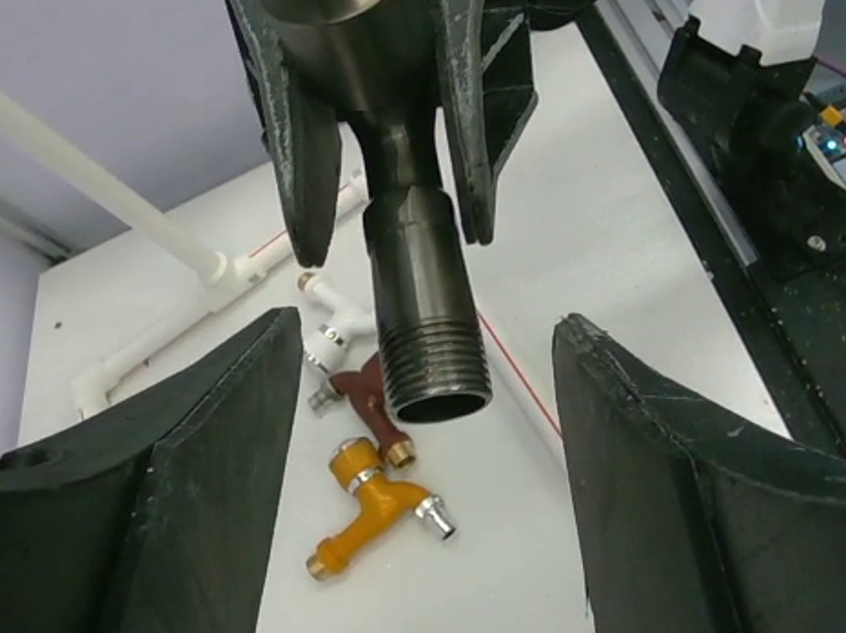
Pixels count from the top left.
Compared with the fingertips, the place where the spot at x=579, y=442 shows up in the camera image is lower.
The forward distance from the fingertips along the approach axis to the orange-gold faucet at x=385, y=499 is 4.4 inches.
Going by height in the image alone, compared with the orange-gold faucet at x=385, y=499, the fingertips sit higher.
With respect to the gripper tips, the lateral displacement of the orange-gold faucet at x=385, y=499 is 1.0 inches left.
